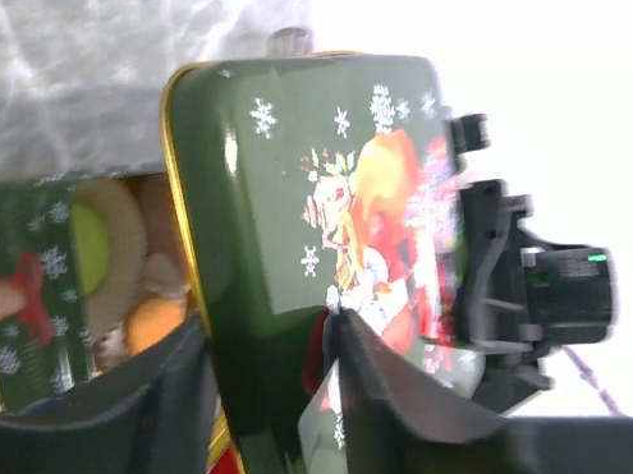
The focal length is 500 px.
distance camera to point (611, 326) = 34.7 cm.
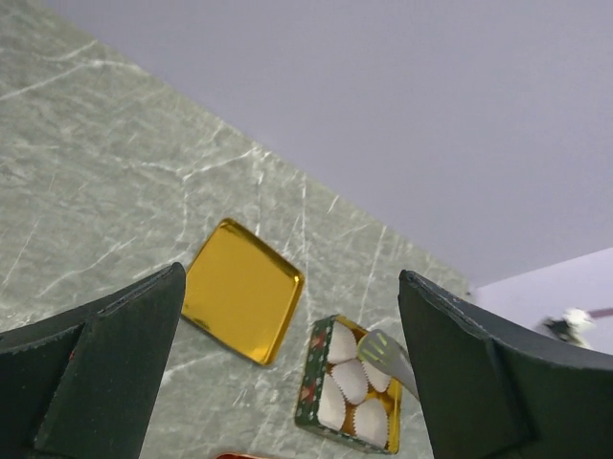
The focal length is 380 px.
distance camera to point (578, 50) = 50.5 cm.
